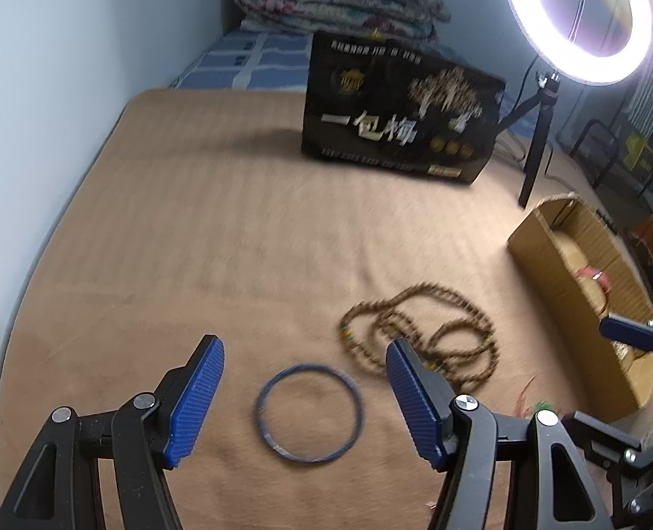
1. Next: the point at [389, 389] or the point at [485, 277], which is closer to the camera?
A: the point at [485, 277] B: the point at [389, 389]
B
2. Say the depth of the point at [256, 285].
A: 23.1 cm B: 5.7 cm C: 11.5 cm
A
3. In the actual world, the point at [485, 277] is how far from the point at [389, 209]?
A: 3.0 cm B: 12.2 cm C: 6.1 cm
B
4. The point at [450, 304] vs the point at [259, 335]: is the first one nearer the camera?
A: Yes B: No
B
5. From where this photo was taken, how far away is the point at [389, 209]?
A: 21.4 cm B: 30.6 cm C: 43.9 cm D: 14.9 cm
B
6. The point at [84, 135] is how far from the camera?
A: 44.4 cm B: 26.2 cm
B
